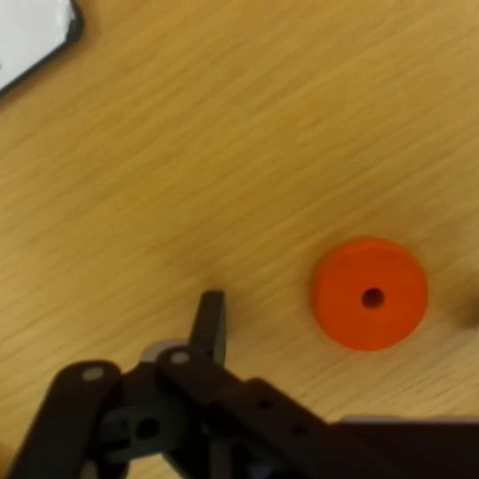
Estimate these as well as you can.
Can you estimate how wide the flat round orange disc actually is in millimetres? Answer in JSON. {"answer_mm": 35}
